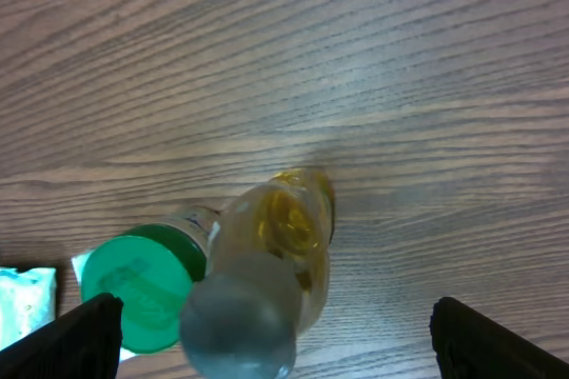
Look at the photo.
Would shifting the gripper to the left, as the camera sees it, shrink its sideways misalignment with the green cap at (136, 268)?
yes
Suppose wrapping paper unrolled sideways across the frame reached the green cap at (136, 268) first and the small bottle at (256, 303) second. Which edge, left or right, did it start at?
left
